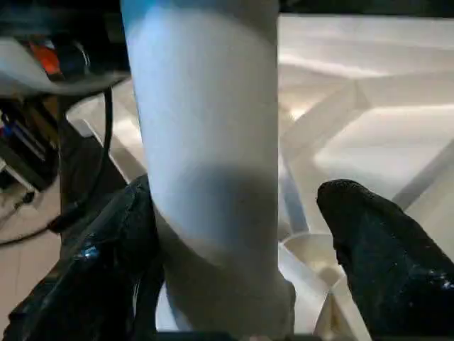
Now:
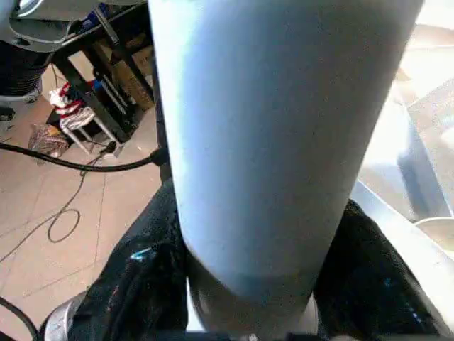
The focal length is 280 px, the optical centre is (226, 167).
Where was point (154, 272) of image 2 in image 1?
on the gripper
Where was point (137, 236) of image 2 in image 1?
on the gripper
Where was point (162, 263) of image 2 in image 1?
on the gripper
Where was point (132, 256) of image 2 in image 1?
on the gripper
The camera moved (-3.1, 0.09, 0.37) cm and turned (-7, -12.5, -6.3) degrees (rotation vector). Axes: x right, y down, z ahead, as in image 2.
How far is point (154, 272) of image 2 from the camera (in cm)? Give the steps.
Same point in image 1: it moves with the camera, so can't triangulate
Depth by eye ≈ 6.4 cm
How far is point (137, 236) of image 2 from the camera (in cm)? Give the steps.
Same point in image 1: it moves with the camera, so can't triangulate
Depth by eye ≈ 6.9 cm
